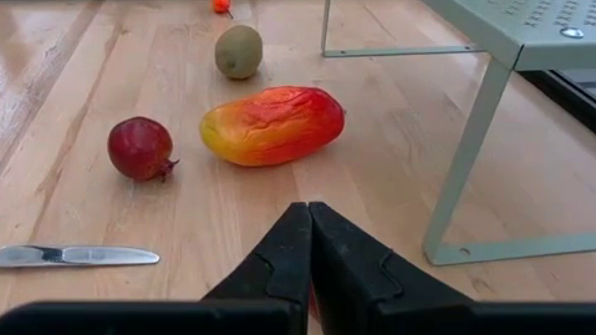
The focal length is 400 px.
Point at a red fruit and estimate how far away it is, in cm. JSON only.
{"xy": [138, 140], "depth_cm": 30.1}
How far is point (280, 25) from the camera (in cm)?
59.0
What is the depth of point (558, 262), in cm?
26.8
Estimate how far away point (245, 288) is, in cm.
6.1
